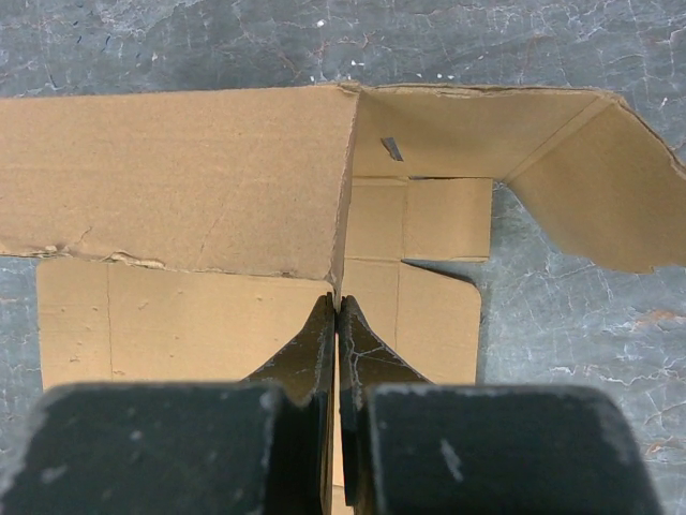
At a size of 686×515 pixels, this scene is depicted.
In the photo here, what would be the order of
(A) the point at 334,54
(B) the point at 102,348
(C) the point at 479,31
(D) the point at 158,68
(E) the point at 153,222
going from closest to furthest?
(E) the point at 153,222, (C) the point at 479,31, (A) the point at 334,54, (D) the point at 158,68, (B) the point at 102,348

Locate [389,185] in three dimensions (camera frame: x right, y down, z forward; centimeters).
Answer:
(3.2, -5.1, 29.1)

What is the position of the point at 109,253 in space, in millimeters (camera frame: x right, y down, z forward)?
(-63, -1, 112)

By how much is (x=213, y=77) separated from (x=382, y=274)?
19.7cm

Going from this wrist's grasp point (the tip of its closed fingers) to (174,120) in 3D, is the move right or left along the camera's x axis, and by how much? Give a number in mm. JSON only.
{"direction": "left", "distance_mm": 49}

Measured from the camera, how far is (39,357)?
0.387m

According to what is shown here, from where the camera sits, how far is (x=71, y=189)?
12.3 centimetres

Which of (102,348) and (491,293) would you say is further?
(102,348)

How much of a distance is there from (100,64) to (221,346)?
251 millimetres

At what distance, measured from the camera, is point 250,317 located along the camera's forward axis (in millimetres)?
331

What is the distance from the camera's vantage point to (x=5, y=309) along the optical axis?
1.280 ft

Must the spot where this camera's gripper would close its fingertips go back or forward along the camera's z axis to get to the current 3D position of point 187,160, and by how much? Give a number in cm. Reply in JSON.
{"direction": "back", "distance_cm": 3.1}

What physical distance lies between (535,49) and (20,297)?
47.1 centimetres

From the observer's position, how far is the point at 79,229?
117 mm

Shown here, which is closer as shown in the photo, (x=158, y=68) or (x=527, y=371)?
(x=527, y=371)

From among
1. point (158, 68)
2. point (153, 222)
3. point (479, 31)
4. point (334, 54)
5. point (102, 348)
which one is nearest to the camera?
point (153, 222)

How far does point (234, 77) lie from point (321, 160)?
9.66 inches

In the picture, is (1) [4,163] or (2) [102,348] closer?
(1) [4,163]

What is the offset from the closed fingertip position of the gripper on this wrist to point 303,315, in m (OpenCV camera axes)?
(-0.028, 0.027, 0.171)

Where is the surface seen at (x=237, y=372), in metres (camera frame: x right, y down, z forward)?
(-0.085, 0.092, 0.338)

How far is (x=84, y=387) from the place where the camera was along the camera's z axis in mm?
35

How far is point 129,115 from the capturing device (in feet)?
0.427

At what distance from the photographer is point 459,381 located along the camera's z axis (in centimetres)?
29.8

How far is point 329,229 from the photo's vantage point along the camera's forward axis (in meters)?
0.102

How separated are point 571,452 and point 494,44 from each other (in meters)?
0.298

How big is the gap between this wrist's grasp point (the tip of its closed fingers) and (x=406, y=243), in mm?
157

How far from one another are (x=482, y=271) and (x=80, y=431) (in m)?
0.281
